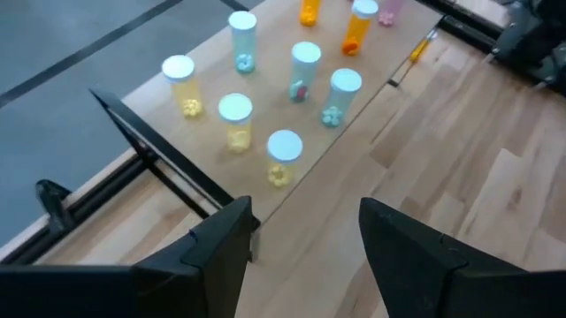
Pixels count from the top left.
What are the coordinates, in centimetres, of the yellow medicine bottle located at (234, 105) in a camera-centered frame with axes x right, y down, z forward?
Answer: [-4.0, -4.5, 22.9]
